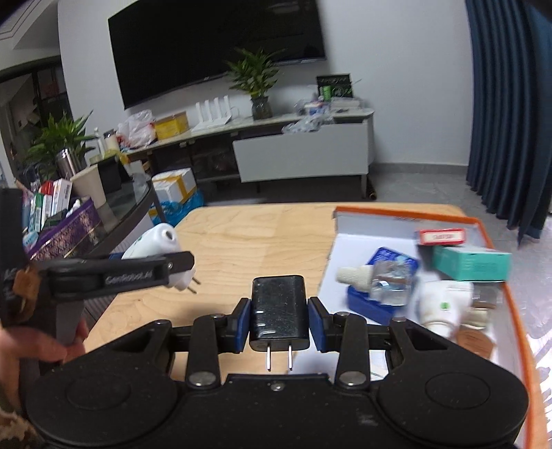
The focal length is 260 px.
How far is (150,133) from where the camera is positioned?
1343mm

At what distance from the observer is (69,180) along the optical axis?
0.51 metres

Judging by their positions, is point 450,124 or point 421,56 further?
point 450,124

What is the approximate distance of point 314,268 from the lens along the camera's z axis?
1.152 ft

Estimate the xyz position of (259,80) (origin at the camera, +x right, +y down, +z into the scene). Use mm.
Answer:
(-88, -815, 1115)

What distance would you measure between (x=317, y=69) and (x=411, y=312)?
146.0cm

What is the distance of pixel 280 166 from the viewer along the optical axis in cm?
115.7

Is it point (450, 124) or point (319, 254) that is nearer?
point (319, 254)

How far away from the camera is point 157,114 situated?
1.51 meters

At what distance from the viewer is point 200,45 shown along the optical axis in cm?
115.1

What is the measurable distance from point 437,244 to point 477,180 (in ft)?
4.53

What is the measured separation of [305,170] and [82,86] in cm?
201.7

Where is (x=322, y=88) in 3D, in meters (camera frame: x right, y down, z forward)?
(0.247, -0.851, 1.228)

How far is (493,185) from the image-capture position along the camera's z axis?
93.6cm

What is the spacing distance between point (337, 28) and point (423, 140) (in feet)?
2.83

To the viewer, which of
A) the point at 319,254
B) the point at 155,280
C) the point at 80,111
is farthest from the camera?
the point at 80,111

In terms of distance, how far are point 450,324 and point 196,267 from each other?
1.169ft

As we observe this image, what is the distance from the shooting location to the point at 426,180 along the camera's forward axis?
1392 mm

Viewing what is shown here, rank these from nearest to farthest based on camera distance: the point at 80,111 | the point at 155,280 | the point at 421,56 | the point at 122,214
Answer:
the point at 155,280 → the point at 122,214 → the point at 421,56 → the point at 80,111

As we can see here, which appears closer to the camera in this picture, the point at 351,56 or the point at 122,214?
the point at 122,214

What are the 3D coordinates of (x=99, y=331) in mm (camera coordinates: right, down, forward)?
(-265, 132, 301)

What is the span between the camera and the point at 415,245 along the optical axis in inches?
13.59

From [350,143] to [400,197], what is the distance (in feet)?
1.51
